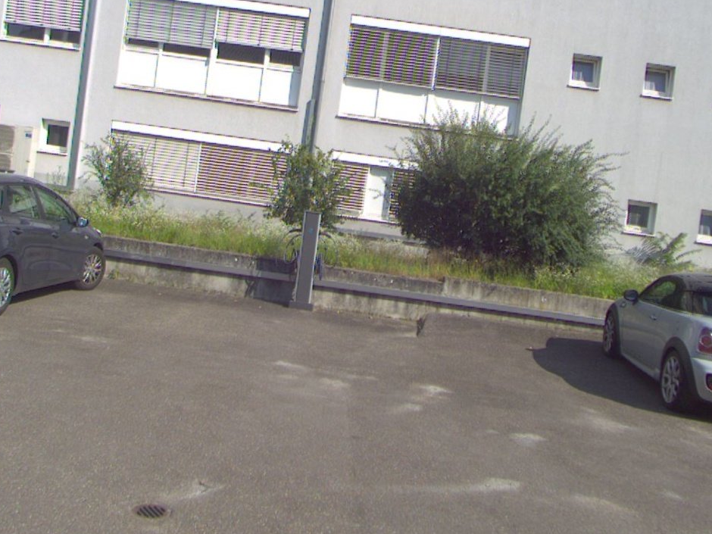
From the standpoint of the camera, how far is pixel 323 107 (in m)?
17.2

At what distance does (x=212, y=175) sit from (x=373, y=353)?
970 centimetres

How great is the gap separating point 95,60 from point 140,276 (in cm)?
746

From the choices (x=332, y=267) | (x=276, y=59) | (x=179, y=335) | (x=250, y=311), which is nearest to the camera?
(x=179, y=335)

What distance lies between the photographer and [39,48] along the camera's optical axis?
17.0 m

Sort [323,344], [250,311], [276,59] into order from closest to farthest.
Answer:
[323,344], [250,311], [276,59]

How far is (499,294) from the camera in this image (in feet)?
39.4

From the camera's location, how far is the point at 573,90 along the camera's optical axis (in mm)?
17260

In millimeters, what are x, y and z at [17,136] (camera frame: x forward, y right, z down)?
(16548, -7676, -2837)

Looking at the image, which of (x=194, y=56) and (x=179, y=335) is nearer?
(x=179, y=335)

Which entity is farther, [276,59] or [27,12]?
[276,59]

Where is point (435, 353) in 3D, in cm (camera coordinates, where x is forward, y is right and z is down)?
(938, 99, 102)

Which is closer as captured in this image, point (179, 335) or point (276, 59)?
point (179, 335)

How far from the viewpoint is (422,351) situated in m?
9.44

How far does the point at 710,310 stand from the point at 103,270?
25.4ft

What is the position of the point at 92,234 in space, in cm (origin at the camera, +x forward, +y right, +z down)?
(1026, -366, -43)

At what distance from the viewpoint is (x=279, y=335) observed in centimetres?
908

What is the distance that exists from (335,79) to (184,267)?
707 centimetres

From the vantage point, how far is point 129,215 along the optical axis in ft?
40.7

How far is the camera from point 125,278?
11.9 meters

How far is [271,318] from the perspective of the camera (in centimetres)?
1031

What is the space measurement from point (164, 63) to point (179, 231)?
21.3 ft

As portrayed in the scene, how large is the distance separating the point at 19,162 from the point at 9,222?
9610 millimetres
